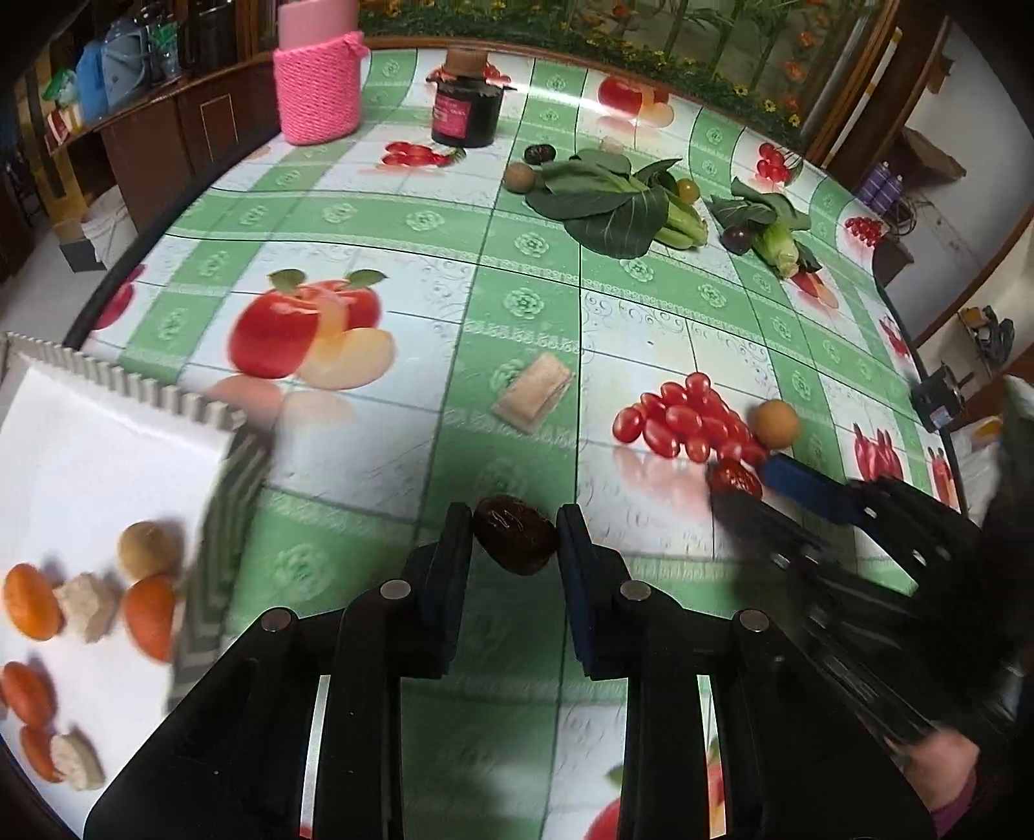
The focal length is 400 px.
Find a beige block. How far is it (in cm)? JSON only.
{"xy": [534, 391], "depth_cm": 14.9}
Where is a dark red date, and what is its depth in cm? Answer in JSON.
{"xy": [516, 543], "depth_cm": 11.3}
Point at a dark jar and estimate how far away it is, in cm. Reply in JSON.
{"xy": [467, 107], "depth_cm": 24.7}
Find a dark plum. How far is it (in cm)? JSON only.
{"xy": [737, 238], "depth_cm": 27.2}
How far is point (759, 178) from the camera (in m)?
0.360
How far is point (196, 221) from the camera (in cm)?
19.4
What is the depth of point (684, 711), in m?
0.046
